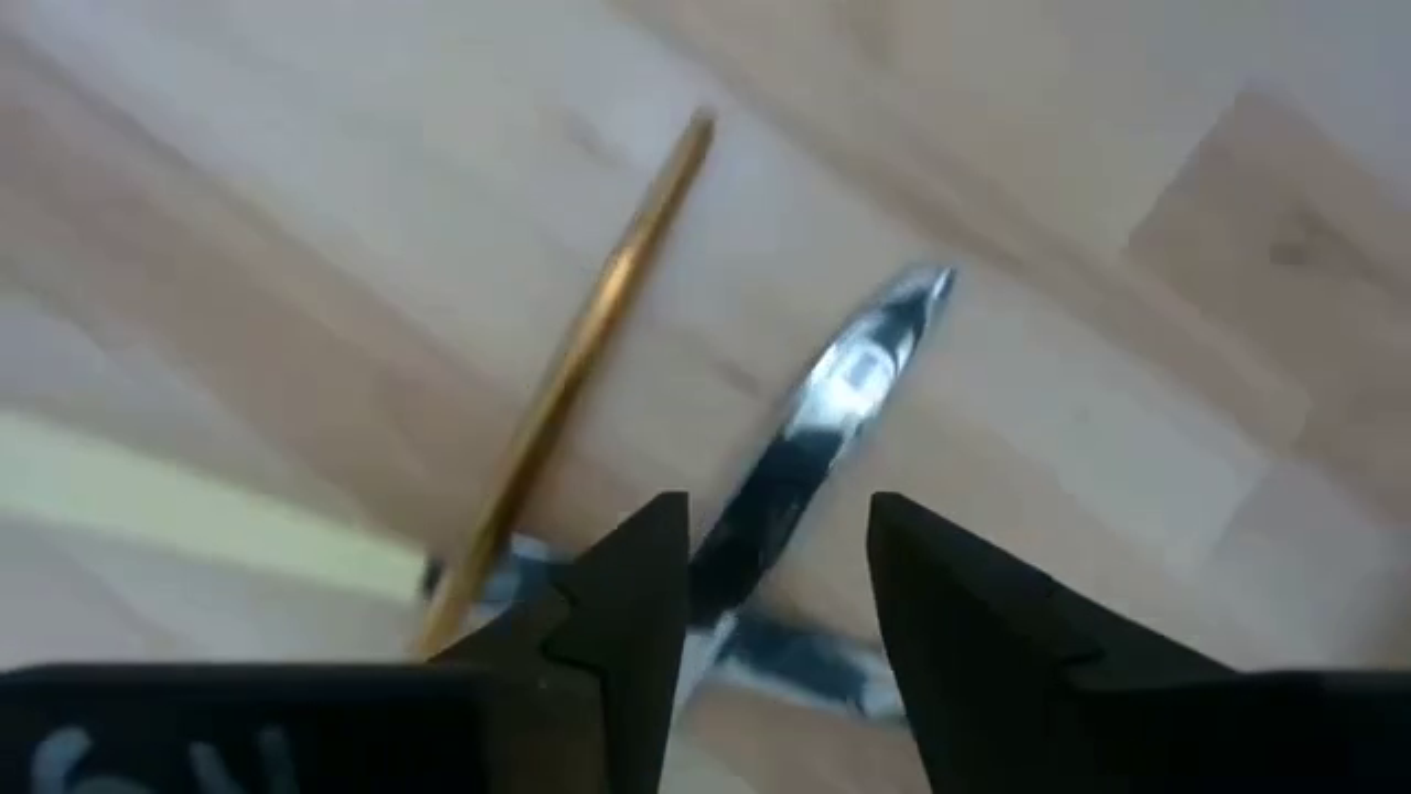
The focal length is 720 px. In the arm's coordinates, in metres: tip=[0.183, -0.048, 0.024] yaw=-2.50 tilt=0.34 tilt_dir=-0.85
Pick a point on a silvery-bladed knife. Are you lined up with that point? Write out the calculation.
Silvery-bladed knife: pixel (821, 420)
Where the gripper would land: (776, 486)
Offset right in the image ~ 0.009 m
Offset up in the image ~ 0.013 m
Image right, in the arm's axes = (cos(yaw), sin(yaw)) = (cos(-2.50), sin(-2.50)) = (-0.801, -0.598)
Image up, in the arm's axes = (-sin(yaw), cos(yaw)) = (0.598, -0.801)
Move = offset right * image right + offset up * image up = 0.009 * (-0.801, -0.598) + 0.013 * (0.598, -0.801) = (0.001, -0.016) m
New position = tip + move = (0.183, -0.048) + (0.001, -0.016) = (0.184, -0.064) m
Length of the move = sqrt(0.001**2 + (-0.016)**2) = 0.016 m
Lined up (within 0.02 m)? 0.016 < 0.02, so yes
